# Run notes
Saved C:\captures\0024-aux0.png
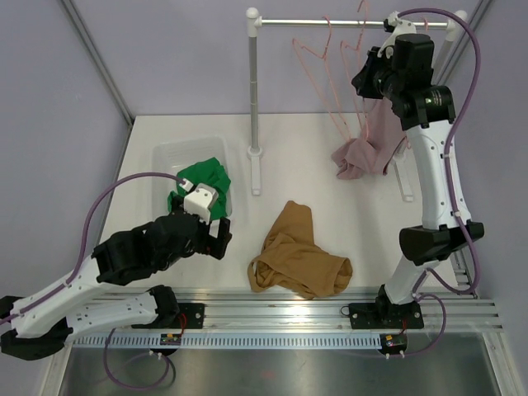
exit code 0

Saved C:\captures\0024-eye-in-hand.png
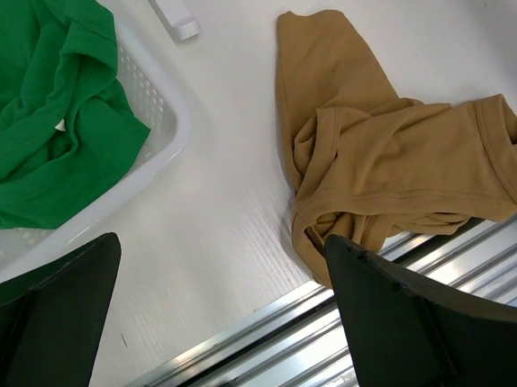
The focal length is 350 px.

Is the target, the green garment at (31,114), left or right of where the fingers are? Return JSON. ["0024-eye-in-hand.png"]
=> {"result": "left"}
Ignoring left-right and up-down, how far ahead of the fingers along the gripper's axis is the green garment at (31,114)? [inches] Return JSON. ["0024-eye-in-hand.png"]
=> {"result_in": 7.9}
